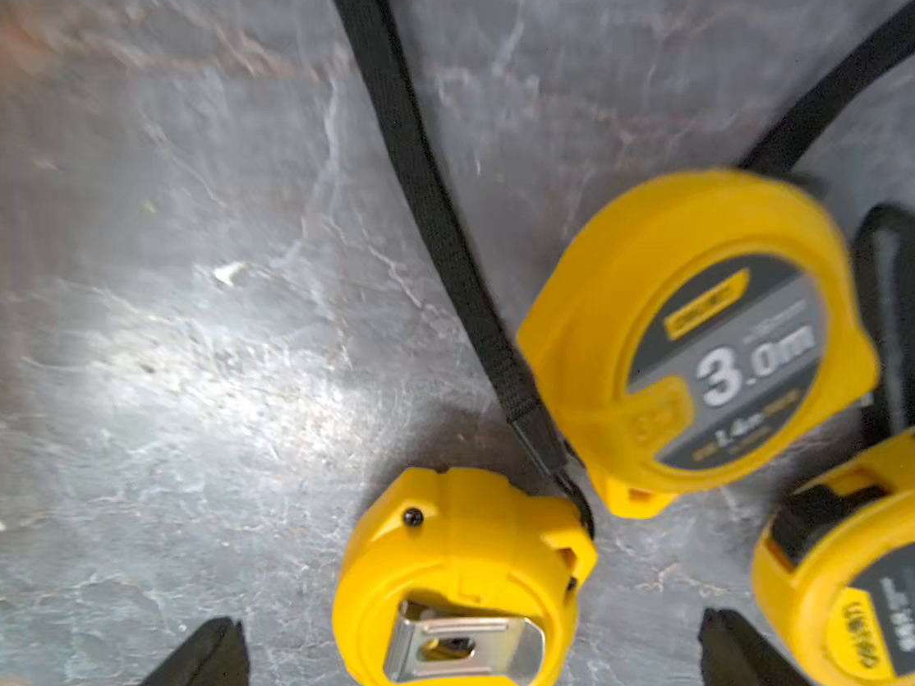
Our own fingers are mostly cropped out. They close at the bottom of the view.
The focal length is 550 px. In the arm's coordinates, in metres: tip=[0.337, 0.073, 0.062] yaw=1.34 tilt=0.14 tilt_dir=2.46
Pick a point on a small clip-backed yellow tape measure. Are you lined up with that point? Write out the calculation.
Small clip-backed yellow tape measure: at (460, 605)
Where the gripper would land: (464, 555)
Error right in the picture ≈ 0.000 m
Error up in the picture ≈ -0.012 m
Picture right, in the arm's axes = (cos(yaw), sin(yaw)) = (cos(1.34), sin(1.34)) = (0.229, 0.973)
Picture up, in the arm's axes = (-sin(yaw), cos(yaw)) = (-0.973, 0.229)
Move = error right * picture right + error up * picture up = 0.000 * (0.229, 0.973) + (-0.012) * (-0.973, 0.229) = (0.012, -0.003) m
Target = tip + move = (0.337, 0.073) + (0.012, -0.003) = (0.349, 0.070) m
Length of the move = sqrt(0.012^2 + (-0.003)^2) = 0.012 m
Lined up (within 0.02 m)? 0.012 < 0.02, so yes
